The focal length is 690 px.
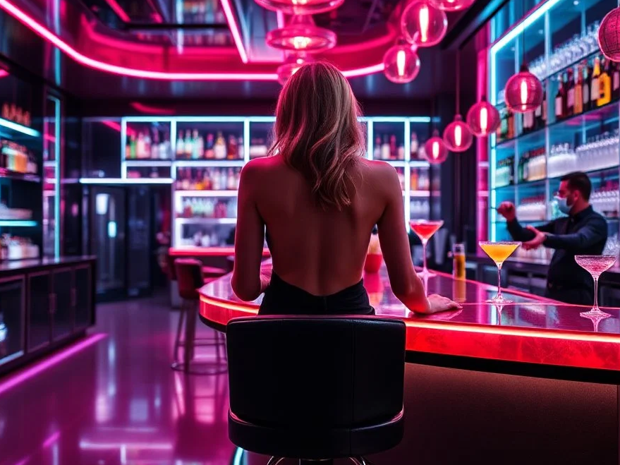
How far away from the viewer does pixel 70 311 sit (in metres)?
7.16

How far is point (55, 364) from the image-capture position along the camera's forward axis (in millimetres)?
6127

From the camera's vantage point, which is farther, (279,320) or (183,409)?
(183,409)

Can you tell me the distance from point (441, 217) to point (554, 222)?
14.7ft

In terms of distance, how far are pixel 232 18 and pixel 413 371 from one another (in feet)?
16.4

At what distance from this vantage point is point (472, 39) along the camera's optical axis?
21.8 feet

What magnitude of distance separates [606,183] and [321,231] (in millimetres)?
4282

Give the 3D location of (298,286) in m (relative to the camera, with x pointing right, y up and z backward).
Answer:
(-0.03, -0.14, -1.75)

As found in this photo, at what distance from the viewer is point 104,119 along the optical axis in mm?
10061

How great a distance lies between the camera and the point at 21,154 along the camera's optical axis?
745cm

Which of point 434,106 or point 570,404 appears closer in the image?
point 570,404

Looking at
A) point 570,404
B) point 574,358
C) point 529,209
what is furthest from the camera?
point 529,209

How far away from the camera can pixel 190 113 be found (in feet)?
32.4

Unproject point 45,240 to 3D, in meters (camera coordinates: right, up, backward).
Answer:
(-3.19, -0.09, -8.32)

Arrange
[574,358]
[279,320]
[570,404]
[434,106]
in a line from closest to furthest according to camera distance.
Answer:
[279,320] < [574,358] < [570,404] < [434,106]

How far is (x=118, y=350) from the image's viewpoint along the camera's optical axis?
6759 mm

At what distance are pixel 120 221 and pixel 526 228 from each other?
8018 mm

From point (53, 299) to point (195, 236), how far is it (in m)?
3.44

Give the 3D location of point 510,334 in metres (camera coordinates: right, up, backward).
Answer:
(0.53, -0.27, -1.80)

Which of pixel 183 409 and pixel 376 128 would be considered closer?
pixel 183 409

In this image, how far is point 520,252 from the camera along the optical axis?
21.5ft

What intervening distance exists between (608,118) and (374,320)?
4.68 metres

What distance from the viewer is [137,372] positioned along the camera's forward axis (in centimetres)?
565
